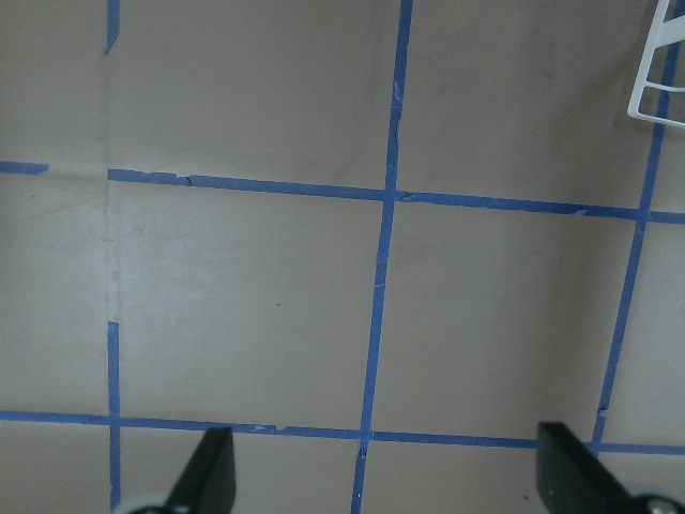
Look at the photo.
Q: What's the camera depth reading for the spot at (39, 468)? Roughly is fine.
A: Approx. 0.50 m.
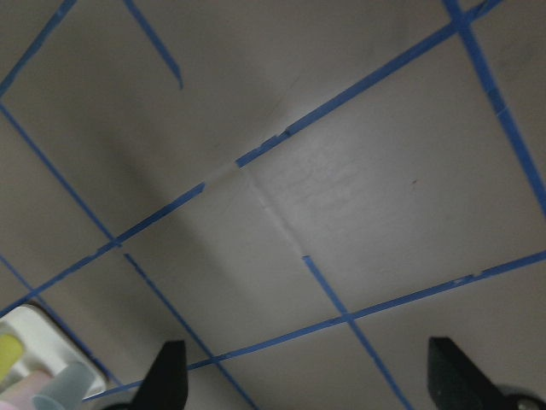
Q: What's the camera depth reading for the spot at (475, 112)? Roughly is fine.
A: Approx. 0.35 m.
